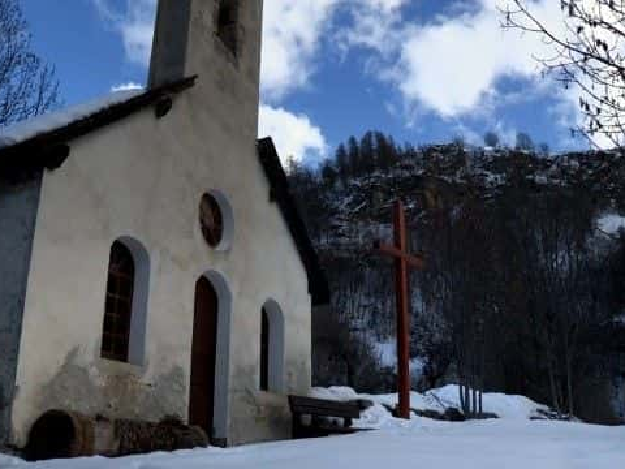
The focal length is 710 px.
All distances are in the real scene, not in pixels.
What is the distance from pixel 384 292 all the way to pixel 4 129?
33294 millimetres

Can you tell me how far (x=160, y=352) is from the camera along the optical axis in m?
9.98

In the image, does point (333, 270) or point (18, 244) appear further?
point (333, 270)

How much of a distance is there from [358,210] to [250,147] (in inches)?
1758

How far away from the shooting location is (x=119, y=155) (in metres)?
9.69

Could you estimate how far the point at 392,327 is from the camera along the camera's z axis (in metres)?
39.2

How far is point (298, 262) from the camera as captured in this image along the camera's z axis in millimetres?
14154

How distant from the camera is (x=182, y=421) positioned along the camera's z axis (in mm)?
10063

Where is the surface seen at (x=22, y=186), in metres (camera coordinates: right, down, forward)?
(-3.51, -0.58, 8.48)

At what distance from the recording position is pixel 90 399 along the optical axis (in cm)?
861

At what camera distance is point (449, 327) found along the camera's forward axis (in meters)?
21.8

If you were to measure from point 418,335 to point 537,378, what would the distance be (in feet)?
24.2

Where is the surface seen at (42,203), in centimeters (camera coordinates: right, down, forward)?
(-320, -36, 831)

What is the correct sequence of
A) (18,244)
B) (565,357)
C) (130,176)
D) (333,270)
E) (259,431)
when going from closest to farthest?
(18,244) < (130,176) < (259,431) < (565,357) < (333,270)

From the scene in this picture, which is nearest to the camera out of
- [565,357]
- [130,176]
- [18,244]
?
[18,244]

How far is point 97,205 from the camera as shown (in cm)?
916

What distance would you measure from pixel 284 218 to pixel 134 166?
4.41 m

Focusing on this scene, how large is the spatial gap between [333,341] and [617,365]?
45.9ft

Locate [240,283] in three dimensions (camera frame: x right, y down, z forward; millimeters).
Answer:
(-1245, 840, 12132)

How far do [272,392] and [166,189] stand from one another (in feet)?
14.0

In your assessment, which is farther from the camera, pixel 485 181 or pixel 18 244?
pixel 485 181

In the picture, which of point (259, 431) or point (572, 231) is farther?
point (572, 231)

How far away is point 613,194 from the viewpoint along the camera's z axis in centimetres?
772
